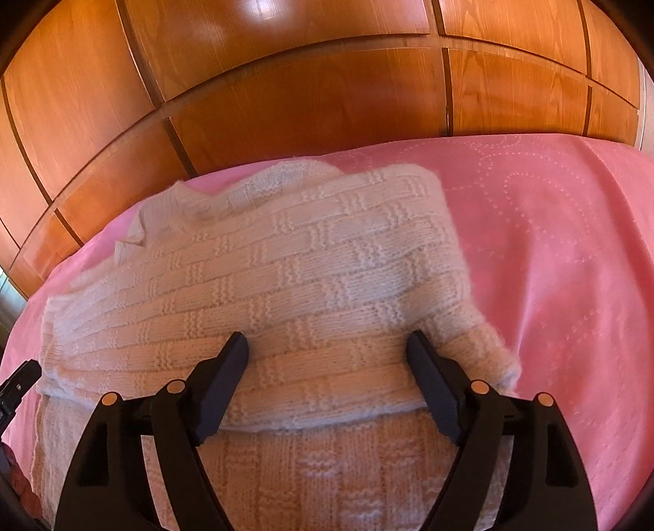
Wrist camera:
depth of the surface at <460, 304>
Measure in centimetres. 9.5
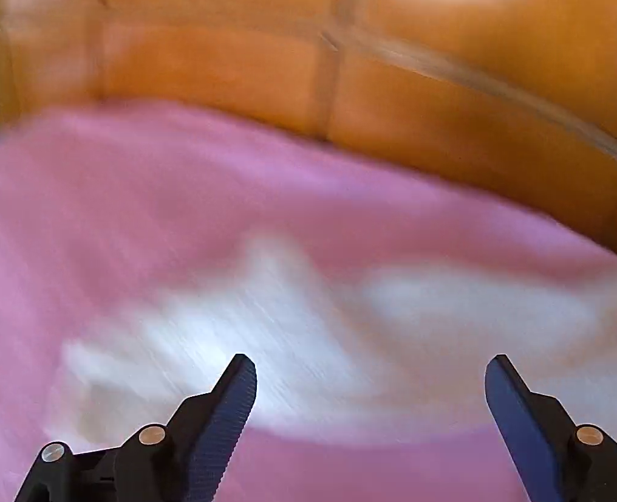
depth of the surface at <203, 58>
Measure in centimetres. 47.2
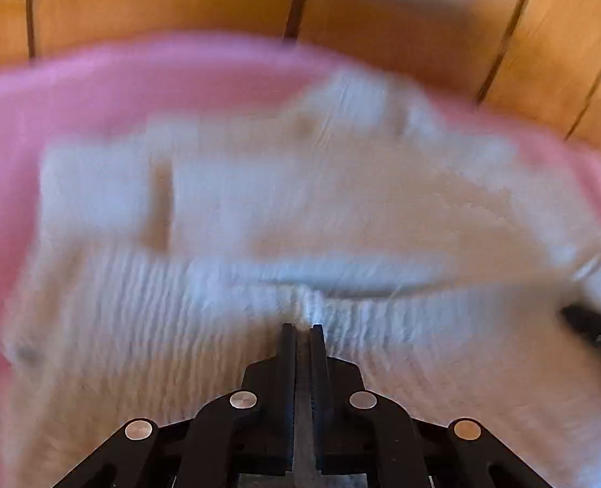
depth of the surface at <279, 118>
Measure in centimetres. 24.1
